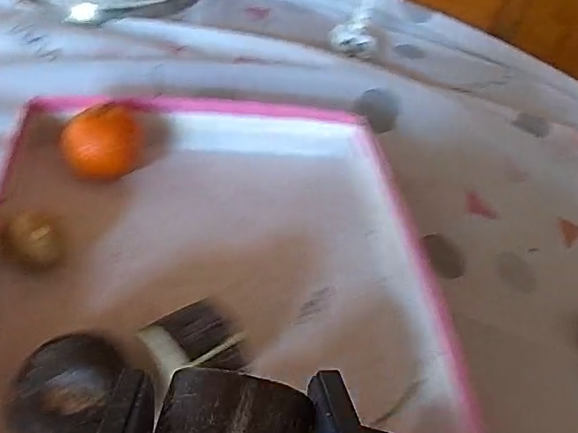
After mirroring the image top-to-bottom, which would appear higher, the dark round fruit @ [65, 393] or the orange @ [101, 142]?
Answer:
The dark round fruit.
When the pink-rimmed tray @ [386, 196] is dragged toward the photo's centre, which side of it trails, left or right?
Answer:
Right.
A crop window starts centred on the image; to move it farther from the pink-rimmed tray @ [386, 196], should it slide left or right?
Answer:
Left.
